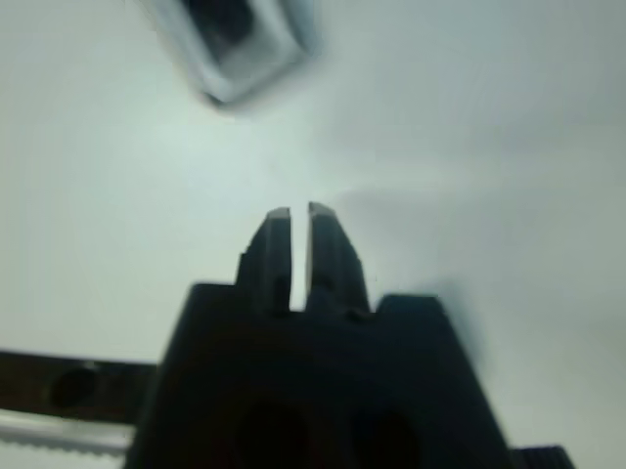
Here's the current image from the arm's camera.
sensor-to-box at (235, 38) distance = 11.4 centimeters
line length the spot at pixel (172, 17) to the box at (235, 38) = 2.7 centimeters
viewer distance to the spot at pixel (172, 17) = 11.4 centimeters
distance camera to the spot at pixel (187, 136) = 15.6 centimeters
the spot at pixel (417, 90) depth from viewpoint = 12.4 centimeters
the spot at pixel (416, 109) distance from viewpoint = 12.7 centimeters
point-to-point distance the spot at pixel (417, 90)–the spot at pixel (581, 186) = 8.2 centimeters
